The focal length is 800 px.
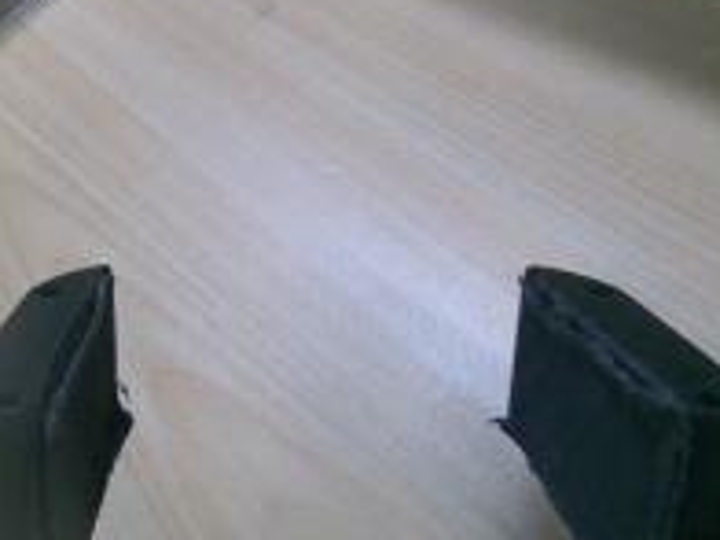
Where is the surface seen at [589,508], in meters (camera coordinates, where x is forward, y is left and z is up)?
(0.087, -0.023, -0.025)

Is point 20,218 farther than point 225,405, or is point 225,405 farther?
point 20,218

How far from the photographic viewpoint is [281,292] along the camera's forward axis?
15.8 cm

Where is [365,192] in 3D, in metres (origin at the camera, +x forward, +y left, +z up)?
(0.165, -0.001, 0.016)

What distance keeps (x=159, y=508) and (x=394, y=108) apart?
95mm

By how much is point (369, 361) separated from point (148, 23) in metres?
0.123

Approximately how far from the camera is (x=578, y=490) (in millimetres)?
89

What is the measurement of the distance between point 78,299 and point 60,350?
0.013 m

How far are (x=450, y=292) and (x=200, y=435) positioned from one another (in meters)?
0.053

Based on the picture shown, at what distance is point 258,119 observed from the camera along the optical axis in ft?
0.600

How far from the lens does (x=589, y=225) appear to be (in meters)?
0.148

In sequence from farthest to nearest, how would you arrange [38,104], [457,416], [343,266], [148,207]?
[38,104] → [148,207] → [343,266] → [457,416]

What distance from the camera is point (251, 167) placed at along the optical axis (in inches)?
6.95

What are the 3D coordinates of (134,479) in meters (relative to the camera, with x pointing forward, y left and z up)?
(0.146, 0.043, -0.040)

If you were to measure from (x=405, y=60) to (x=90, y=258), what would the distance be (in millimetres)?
84

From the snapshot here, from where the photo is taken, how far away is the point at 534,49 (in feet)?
0.563

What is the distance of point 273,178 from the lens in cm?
17.3

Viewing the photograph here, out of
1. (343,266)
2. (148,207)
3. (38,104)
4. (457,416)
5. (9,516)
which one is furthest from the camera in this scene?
(38,104)

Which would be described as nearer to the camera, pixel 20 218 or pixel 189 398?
pixel 189 398

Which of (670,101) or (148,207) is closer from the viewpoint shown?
(670,101)

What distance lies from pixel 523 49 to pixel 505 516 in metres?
0.096

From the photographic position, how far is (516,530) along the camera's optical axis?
12.6 cm

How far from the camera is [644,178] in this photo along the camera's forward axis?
0.150 meters
